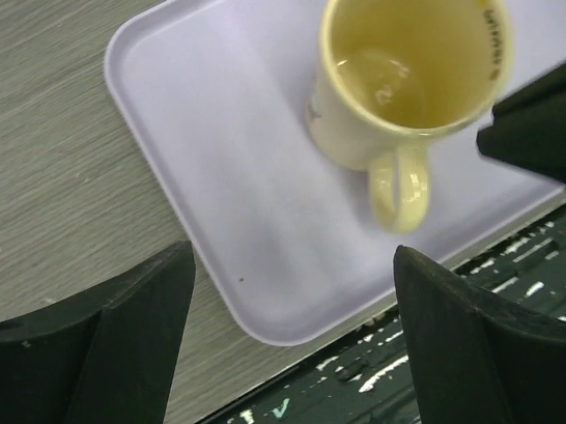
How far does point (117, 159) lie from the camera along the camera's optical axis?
25.4 centimetres

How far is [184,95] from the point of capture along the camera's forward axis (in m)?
0.25

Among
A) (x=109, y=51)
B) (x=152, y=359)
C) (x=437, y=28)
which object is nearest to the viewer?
(x=152, y=359)

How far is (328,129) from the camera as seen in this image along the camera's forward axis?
207 millimetres

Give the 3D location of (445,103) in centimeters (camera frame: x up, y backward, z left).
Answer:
(5.8, -21.1, -8.6)

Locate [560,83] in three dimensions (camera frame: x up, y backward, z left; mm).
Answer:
(39, -117, -83)

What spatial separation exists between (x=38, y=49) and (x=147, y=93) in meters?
0.07

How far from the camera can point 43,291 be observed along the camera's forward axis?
0.813 feet

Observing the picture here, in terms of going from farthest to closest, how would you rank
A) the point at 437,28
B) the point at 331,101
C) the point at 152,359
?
1. the point at 437,28
2. the point at 331,101
3. the point at 152,359

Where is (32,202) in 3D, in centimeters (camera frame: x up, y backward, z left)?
(0.6, -25.1, 15.2)

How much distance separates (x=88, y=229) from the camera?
0.25 metres

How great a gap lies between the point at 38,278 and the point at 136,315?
7.40 inches

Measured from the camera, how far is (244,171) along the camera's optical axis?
0.828 ft

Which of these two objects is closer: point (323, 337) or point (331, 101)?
point (331, 101)

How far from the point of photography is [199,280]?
250 millimetres

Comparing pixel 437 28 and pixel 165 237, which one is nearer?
pixel 437 28

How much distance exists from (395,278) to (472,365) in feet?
0.21

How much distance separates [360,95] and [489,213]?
111 millimetres

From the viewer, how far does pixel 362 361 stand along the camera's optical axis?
9.77 inches

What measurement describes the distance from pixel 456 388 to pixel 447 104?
0.524ft

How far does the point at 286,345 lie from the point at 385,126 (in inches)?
5.47

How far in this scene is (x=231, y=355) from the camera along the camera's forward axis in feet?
0.81

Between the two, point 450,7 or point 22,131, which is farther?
point 22,131
